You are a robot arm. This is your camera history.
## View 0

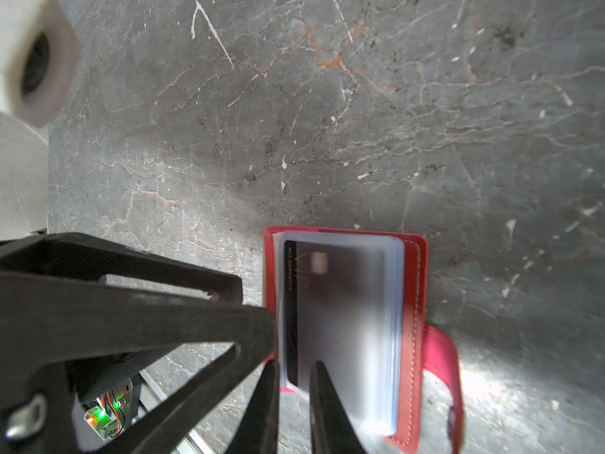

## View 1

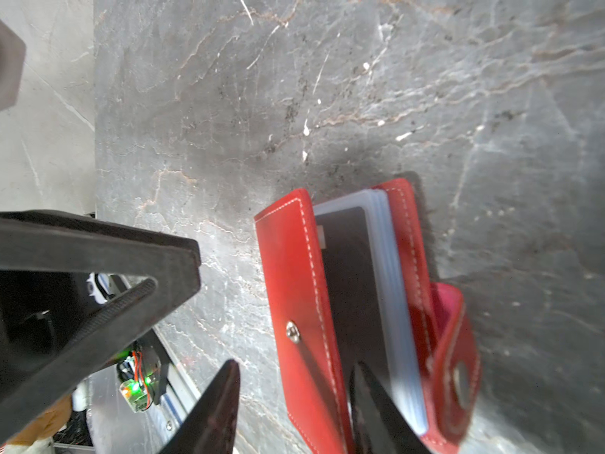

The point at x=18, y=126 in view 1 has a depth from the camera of forty-two centimetres.
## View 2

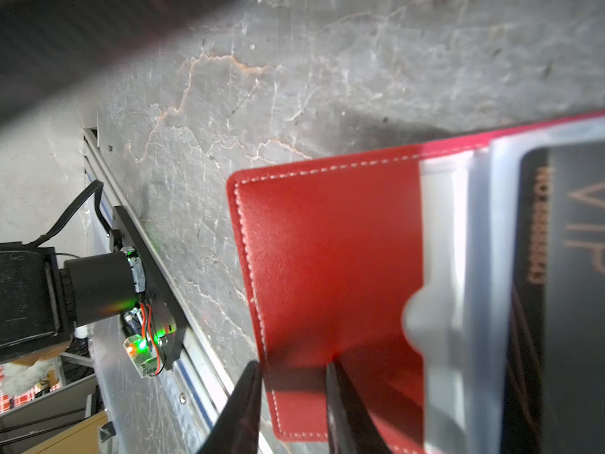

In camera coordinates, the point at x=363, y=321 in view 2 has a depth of eight centimetres.
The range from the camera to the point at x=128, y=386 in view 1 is thirty-one centimetres.
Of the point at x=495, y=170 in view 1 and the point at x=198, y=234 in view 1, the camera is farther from the point at x=198, y=234 in view 1.
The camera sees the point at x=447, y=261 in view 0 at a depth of twelve centimetres.
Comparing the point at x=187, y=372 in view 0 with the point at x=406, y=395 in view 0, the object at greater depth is the point at x=187, y=372 in view 0.
